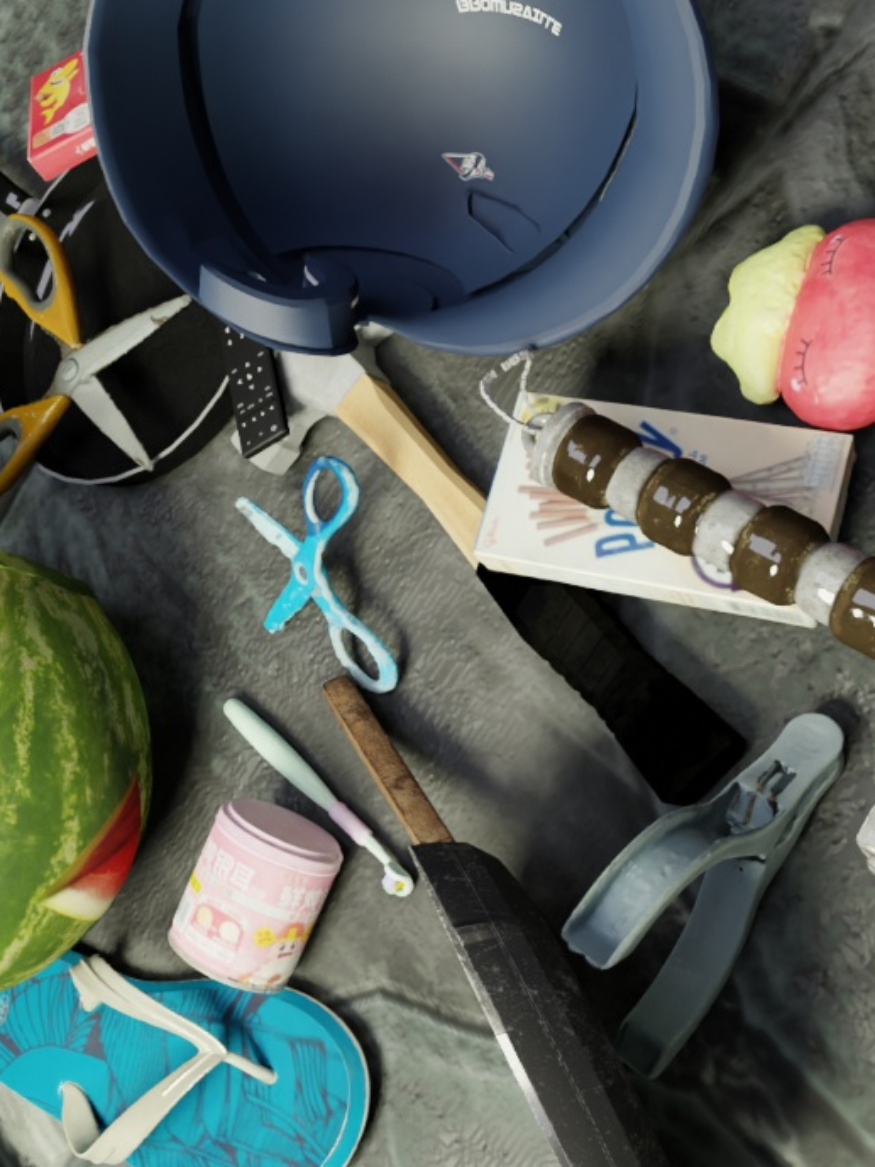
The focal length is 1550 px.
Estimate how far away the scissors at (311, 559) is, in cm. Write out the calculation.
Opposite edges: (317, 457), (374, 693)
True size across the line of sight ≈ 12.4 cm
Size in pixels = √((374 − 317)² + (693 − 457)²) = 243 px
Depth = focal length × true size ÷ size in pixels = 1550 × 12.4 ÷ 243 = 79.1 cm
